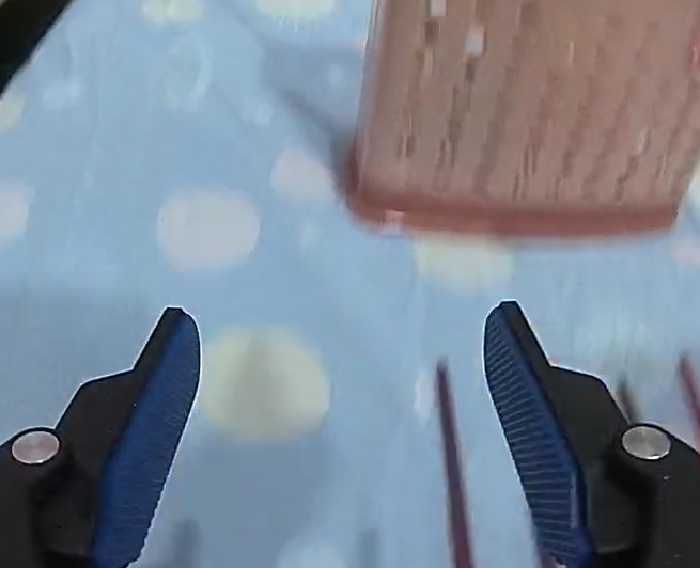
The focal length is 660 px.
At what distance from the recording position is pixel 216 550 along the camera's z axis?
216mm

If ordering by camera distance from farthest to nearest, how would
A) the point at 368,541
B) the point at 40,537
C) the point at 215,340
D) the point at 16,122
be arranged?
the point at 16,122, the point at 215,340, the point at 368,541, the point at 40,537

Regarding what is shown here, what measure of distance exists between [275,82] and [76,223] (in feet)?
0.51

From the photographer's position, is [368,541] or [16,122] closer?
[368,541]

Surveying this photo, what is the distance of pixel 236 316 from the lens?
279mm

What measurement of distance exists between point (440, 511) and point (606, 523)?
6.72 inches

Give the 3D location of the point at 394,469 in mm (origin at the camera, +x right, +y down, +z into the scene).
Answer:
(17, 71, 243)

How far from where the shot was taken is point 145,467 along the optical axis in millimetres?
89

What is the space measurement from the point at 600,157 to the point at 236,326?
0.599 ft

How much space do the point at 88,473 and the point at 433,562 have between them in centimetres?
17.4

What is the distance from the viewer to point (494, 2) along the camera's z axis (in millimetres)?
230

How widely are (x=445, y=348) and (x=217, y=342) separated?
0.313 feet

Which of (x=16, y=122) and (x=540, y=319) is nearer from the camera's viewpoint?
(x=540, y=319)

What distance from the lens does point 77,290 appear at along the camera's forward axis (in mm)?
276

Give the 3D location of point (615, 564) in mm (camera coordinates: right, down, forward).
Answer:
(31, 35, 70)

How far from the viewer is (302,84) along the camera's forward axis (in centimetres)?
38.7

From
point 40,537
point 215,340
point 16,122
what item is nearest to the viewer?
point 40,537

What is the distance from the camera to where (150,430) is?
93 mm

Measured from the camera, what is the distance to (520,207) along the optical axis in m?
0.31

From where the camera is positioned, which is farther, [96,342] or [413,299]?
[413,299]

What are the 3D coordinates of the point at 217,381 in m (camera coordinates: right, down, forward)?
(-0.052, 0.040, 0.259)

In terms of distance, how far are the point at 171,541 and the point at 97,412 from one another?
5.93 inches

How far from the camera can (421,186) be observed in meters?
0.30
